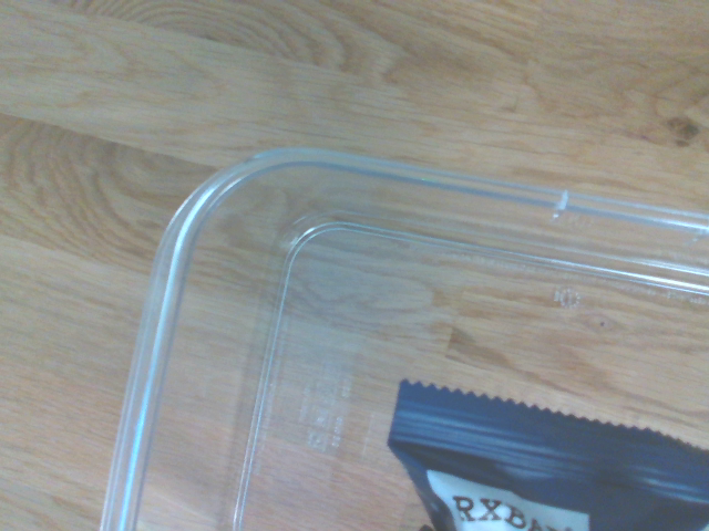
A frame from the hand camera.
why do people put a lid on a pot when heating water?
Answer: a lid keeps the heat in, so the water boils faster.
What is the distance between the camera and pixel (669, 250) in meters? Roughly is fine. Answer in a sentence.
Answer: The distance from the camera to pixel (669, 250) is 0.26 m.
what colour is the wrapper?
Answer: the wrapper is dark blue with a white label.
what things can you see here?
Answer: a clear plastic container, a wrapped bar, a wooden surface
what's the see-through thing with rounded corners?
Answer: it's a clear plastic container.
